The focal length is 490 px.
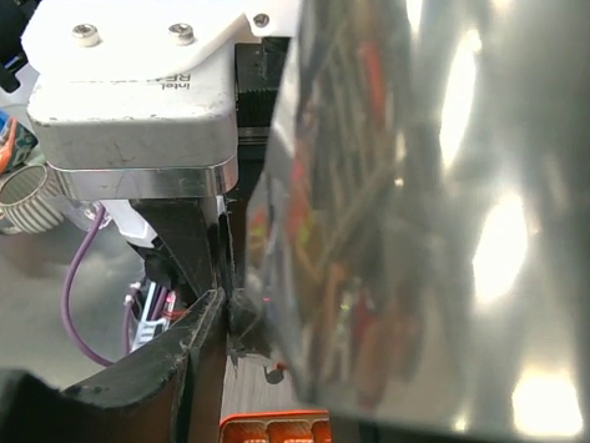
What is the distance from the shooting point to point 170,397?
0.074 m

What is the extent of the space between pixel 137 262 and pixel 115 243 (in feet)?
0.197

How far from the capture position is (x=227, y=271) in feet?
0.673

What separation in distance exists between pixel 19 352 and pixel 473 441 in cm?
71.8

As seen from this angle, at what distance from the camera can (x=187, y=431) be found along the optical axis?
0.086 metres

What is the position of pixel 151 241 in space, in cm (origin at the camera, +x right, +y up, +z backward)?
(-14.5, -2.0, -49.2)

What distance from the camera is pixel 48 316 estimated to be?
0.659 m

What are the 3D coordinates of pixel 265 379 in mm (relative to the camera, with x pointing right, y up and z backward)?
(-33, -172, -523)

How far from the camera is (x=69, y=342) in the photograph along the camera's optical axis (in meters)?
0.623

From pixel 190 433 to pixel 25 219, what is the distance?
75.1 centimetres

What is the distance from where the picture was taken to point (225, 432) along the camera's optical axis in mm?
456

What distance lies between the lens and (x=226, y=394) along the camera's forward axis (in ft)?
1.730

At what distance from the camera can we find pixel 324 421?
44.5cm

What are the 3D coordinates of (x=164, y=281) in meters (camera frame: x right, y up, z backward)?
(-0.146, -0.067, -0.540)

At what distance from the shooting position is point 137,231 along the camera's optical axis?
48.7 cm
